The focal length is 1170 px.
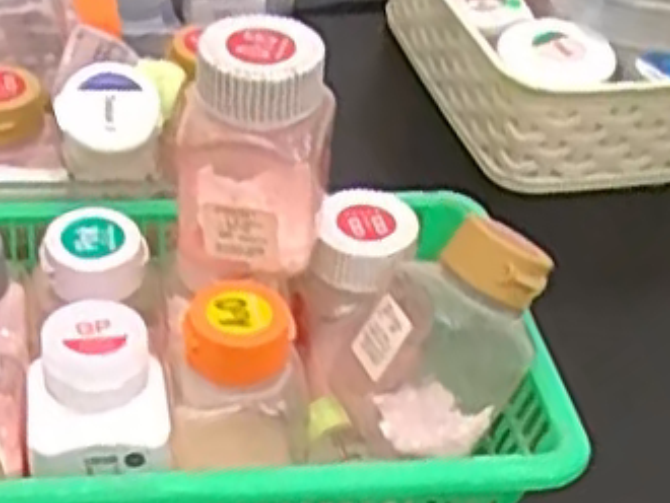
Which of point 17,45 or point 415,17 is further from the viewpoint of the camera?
point 415,17

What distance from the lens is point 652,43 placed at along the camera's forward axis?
0.553 metres

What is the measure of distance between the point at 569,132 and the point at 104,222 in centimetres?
23.7

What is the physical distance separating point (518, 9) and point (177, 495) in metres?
0.337

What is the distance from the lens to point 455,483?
32.0 cm

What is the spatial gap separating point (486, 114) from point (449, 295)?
0.199 m

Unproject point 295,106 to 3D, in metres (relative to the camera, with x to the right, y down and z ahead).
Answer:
(-0.011, -0.040, 0.322)

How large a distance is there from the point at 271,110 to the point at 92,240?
0.075 metres

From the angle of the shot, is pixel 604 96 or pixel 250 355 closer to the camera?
pixel 250 355

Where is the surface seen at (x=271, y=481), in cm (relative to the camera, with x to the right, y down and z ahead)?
(-1.7, 6.2, 31.0)

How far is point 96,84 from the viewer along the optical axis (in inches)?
15.26

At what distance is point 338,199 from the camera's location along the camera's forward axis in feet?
1.252

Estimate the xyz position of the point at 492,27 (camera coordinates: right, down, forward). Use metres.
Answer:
(0.071, -0.101, 0.543)

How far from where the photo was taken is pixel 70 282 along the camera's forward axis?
0.352 metres

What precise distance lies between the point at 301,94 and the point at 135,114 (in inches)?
3.48

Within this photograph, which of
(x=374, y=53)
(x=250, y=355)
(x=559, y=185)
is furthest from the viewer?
(x=374, y=53)

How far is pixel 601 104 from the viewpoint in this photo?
0.509 m

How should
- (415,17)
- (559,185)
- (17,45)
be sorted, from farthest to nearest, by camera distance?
(415,17) > (559,185) > (17,45)

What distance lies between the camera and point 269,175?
37.8 centimetres

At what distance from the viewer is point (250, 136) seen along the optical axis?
12.84 inches

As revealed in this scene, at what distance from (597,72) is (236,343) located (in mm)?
265

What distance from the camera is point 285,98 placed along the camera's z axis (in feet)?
1.045

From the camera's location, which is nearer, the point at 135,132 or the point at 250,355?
the point at 250,355
